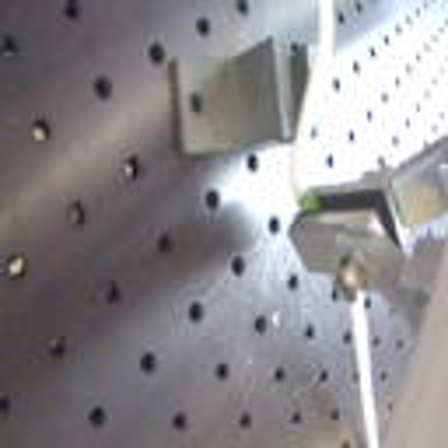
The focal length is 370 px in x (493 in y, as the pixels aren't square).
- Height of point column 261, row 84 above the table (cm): 2.0
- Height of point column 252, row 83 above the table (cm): 1.5
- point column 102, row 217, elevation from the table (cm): 0.0
